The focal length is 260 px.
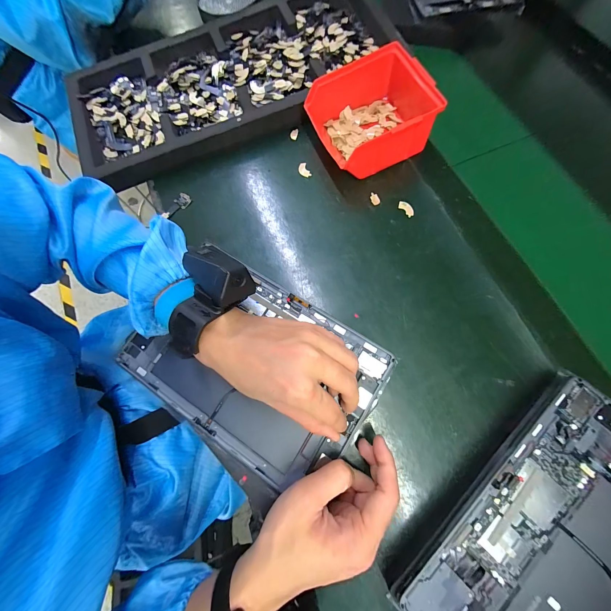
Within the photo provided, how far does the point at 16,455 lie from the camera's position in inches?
7.29

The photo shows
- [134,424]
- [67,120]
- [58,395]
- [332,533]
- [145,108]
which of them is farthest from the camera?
[67,120]

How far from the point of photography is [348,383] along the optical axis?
0.692 feet

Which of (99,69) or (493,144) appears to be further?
(99,69)

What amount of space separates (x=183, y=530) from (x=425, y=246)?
1.641 ft

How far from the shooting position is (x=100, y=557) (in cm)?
19.8

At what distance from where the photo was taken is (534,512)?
222mm

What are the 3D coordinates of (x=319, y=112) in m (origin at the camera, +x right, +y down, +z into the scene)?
(0.020, -0.264, 0.356)

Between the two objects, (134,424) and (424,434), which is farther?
(134,424)

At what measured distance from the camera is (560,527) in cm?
21.8

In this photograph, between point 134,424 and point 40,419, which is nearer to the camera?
point 40,419

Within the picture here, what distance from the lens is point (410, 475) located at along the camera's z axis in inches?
10.28

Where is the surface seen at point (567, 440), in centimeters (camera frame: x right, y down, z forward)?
(23.5, 12.1, 23.3)

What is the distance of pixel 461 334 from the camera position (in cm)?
29.2

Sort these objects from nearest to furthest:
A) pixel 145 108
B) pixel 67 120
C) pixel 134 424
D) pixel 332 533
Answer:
pixel 332 533, pixel 134 424, pixel 145 108, pixel 67 120

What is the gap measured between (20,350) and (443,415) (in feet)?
1.32

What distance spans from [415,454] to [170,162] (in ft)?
1.56

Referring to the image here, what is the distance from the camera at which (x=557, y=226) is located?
0.32m

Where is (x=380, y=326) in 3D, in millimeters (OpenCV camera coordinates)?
(88, 24, 304)

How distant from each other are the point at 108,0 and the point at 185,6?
0.451 ft

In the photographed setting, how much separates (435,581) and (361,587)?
0.07m

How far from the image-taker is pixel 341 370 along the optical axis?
0.689 feet

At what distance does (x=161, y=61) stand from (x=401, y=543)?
2.300 ft
